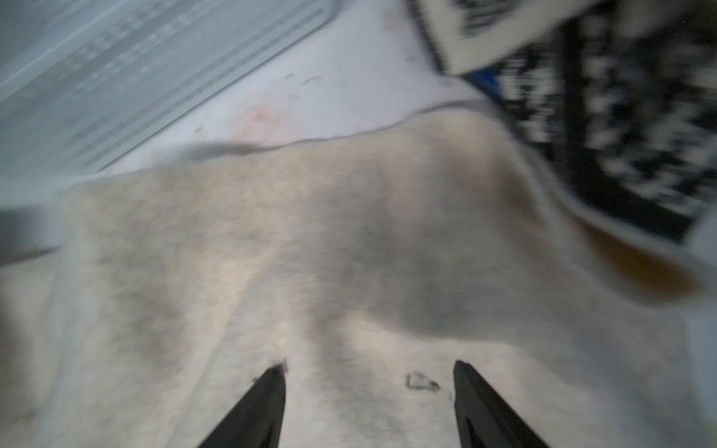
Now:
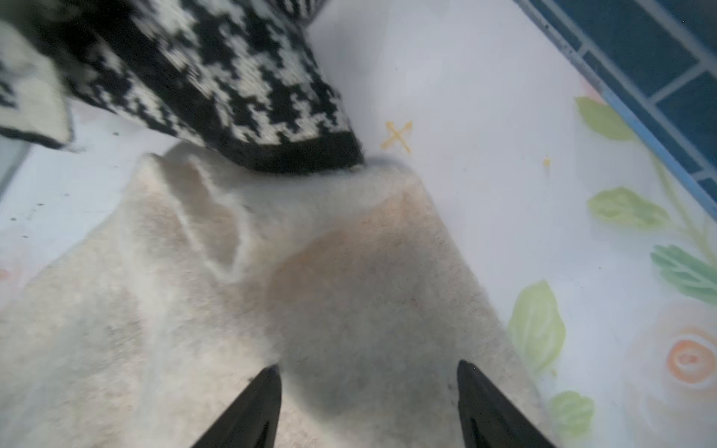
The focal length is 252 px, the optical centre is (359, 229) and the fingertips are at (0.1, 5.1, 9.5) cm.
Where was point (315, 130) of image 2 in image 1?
[691, 210]
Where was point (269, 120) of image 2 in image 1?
[672, 183]
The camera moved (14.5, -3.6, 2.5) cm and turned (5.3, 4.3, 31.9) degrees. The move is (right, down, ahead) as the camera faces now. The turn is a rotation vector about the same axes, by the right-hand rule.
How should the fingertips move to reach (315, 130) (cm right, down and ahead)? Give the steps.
Same point in image 1: (691, 210)
Lens distortion: small
Corrected for the turn = (691, 210) rotated by (-5.3, -4.3, -31.9) degrees = (590, 84)
Shift in x = 590 - 315 = 275 px
Pixels from centre = 590 - 359 = 231 px
Depth = (focal length * move right - pixels from centre * move ahead) / shift = (252 * 14.5 - 231 * 2.5) / 275 = (3654 - 577.5) / 275 = 3076.5 / 275 = 11.2 cm
Right of the camera ≈ -2.0 cm
Down from the camera ≈ -4.1 cm
From the fingertips = (right, down, depth) - fingertips = (-2.0, -4.1, 11.2) - (0.1, 5.1, 9.5) = (-2.1, -9.2, 1.7) cm
Between the fingers? no
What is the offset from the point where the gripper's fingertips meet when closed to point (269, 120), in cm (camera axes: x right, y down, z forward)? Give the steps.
Same point in image 1: (672, 183)
Lens distortion: small
Corrected for the turn = (672, 183) rotated by (-5.3, -4.3, -31.9) degrees = (563, 73)
Shift in x = 563 - 269 = 294 px
Pixels from centre = 563 - 359 = 204 px
Depth = (focal length * move right - pixels from centre * move ahead) / shift = (252 * 14.5 - 204 * 2.5) / 294 = (3654 - 510) / 294 = 3144 / 294 = 10.7 cm
Right of the camera ≈ -3.8 cm
Down from the camera ≈ -4.3 cm
From the fingertips = (right, down, depth) - fingertips = (-3.8, -4.3, 10.7) - (0.1, 5.1, 9.5) = (-3.9, -9.4, 1.2) cm
Between the fingers? no
